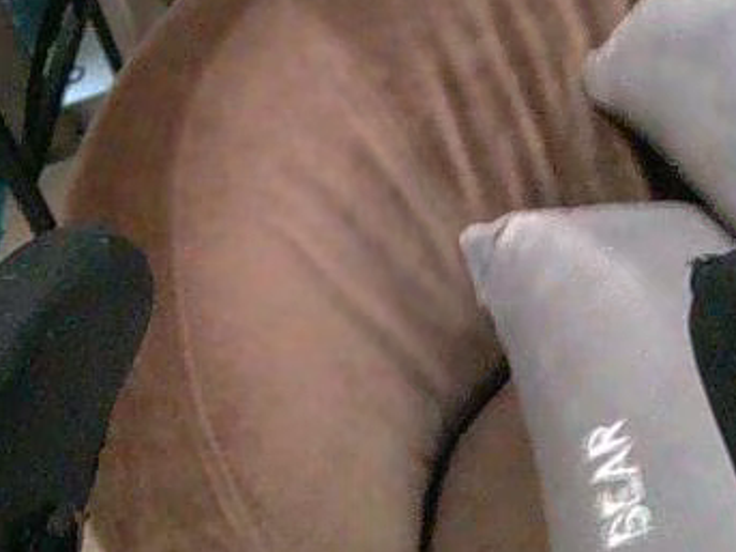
Which of the spot at pixel 380,383 and the spot at pixel 730,409 is the camera farther from?
The spot at pixel 380,383
Is the spot at pixel 352,13 further away from the camera than the spot at pixel 226,207? Yes or no?
Yes
Which has the lower depth value, the spot at pixel 631,233 or the spot at pixel 129,550?
The spot at pixel 129,550
What depth would a depth sensor at the camera report for the spot at pixel 707,63? A rough figure will do.
49 cm
Roughly how far is the spot at pixel 631,233 from the spot at pixel 226,207 in the actual scene? A rough figure will do.
24 cm
